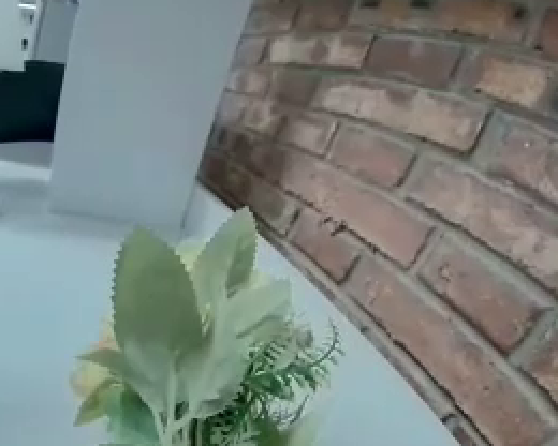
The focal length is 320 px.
Prompt: does the surface at x=252, y=37 sit closer to the lens than the surface at x=400, y=138 does
Write 1 for yes and 0 for no.
Response: 0

Prompt: Could you estimate how far the surface at x=451, y=367 is from the camera?
Response: The camera is 264 mm from the surface at x=451, y=367.

Prompt: what's the real distance the surface at x=417, y=63 to the surface at x=400, y=138
Response: Around 84 mm, point to point.

Prompt: Length of the straight line joining the surface at x=35, y=112 and the surface at x=451, y=367?
Response: roughly 844 mm

Prompt: Please determine how far apart the surface at x=230, y=127 and the surface at x=252, y=37 are.
Response: I'd say 181 mm.

Prompt: distance camera the surface at x=417, y=63
Response: I'd say 354 mm.

